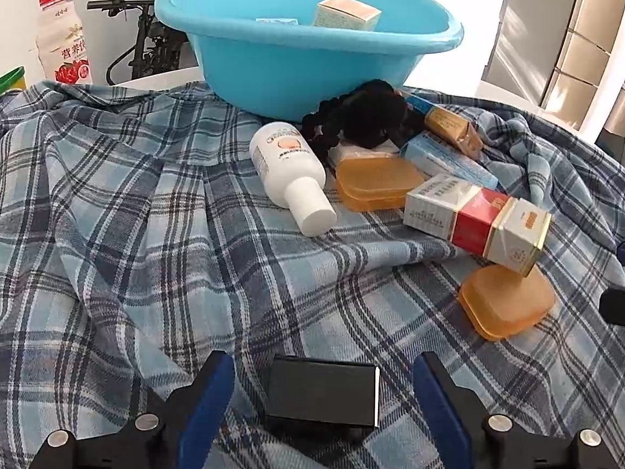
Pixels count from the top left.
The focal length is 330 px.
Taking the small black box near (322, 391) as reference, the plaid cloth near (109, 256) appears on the left side in the photo.
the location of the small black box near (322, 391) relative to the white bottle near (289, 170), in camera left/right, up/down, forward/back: 1.9 centimetres right, 10.4 centimetres down and 7.2 centimetres back
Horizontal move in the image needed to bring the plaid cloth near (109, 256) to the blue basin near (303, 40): right.
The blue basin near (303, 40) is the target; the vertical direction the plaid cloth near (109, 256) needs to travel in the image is up.
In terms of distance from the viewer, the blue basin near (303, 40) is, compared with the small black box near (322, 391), farther.
